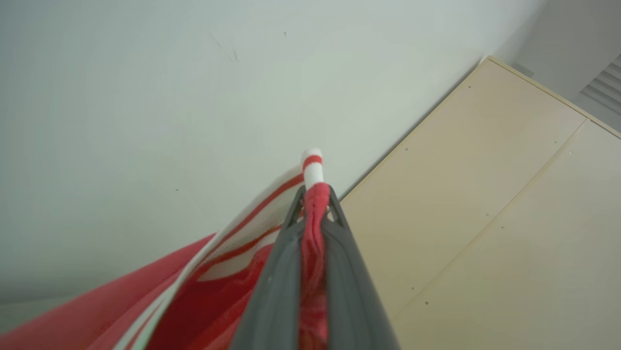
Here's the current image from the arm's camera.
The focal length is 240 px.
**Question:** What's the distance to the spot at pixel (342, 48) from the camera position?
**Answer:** 559 millimeters, roughly.

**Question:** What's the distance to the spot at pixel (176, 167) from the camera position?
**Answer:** 497 millimeters, roughly.

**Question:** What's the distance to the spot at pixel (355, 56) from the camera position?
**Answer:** 603 millimeters, roughly.

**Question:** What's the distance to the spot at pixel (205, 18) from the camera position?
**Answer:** 345 millimeters, roughly.

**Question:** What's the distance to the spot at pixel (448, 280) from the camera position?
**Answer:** 669 millimeters, roughly.

